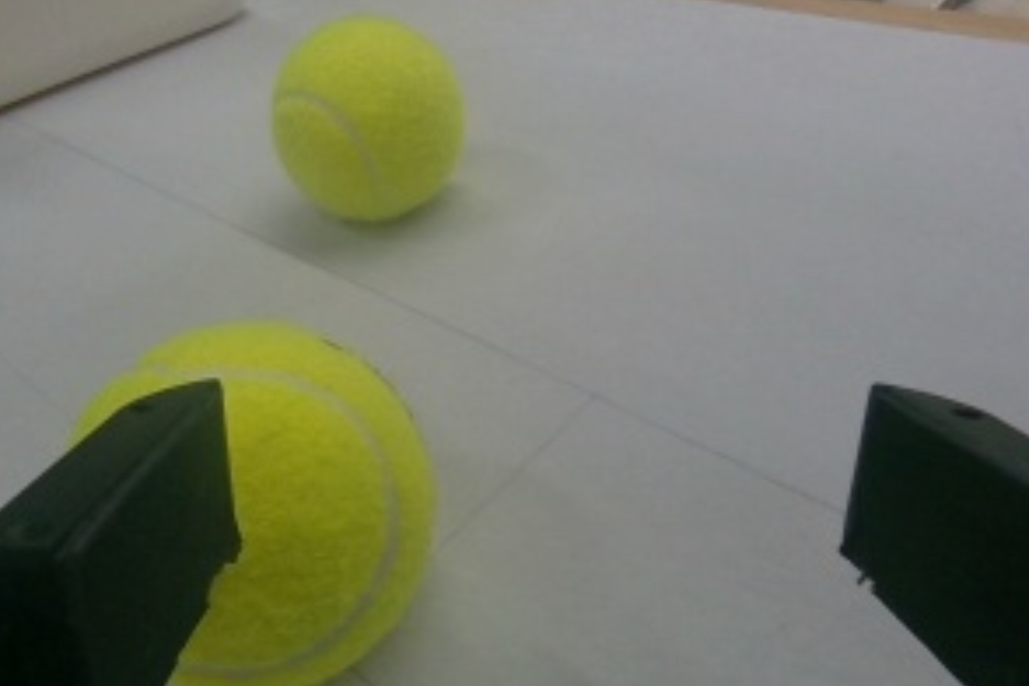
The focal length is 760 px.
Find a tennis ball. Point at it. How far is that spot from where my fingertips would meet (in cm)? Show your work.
Where the fingertips would meet: at (528, 428), depth ≈ 11.2 cm
Tennis ball: at (330, 470), depth ≈ 12.4 cm
Forward = object depth - fingertip depth = 12.4 - 11.2 = 1.2 cm
Right of the fingertips ≈ -3.1 cm
Down from the fingertips ≈ 0.8 cm
Distance = √(forward² + right² + down²) = √(1.2² + (-3.1)² + 0.8²) = 3.4 cm
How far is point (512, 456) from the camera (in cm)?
18.8
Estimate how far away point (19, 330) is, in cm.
24.7
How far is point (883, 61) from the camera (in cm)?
34.2
